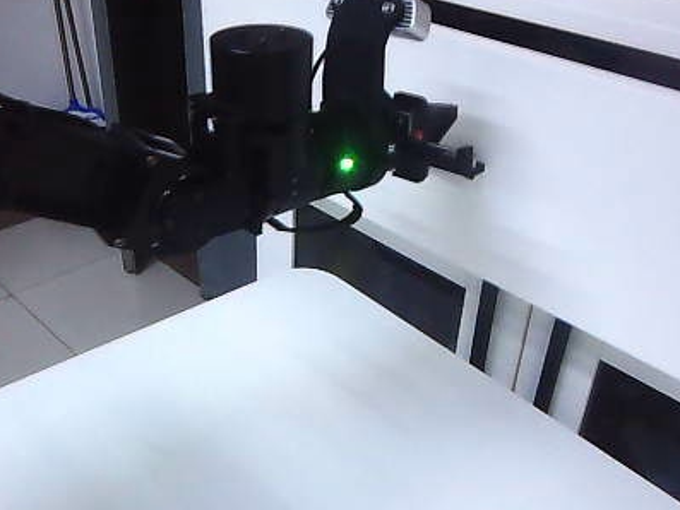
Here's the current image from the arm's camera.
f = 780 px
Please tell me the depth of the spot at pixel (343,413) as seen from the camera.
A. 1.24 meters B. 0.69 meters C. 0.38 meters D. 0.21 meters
B
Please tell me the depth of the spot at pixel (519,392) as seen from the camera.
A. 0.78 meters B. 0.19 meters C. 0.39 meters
A
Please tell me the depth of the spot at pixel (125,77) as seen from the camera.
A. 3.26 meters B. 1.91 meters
B
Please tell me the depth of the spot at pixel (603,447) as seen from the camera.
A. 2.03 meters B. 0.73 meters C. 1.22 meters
B
